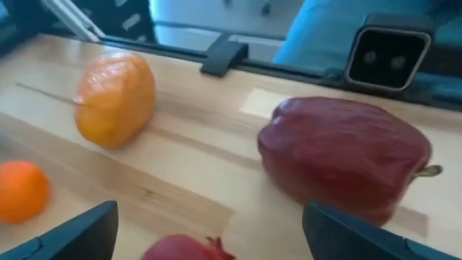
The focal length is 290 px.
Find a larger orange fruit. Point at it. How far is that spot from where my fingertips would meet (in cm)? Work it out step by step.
Where the fingertips would meet: at (216, 214), depth ≈ 11.0 cm
Larger orange fruit: at (117, 88), depth ≈ 20.7 cm
Ahead = object depth − fingertip depth = 20.7 − 11.0 = 9.7 cm
Right of the fingertips ≈ -6.2 cm
Down from the fingertips ≈ -7.3 cm
Total distance = √(ahead² + right² + down²) = √(9.7² + (-6.2)² + (-7.3)²) = 13.6 cm
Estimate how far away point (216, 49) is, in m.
0.297
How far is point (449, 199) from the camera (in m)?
0.167
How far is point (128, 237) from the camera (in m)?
0.184
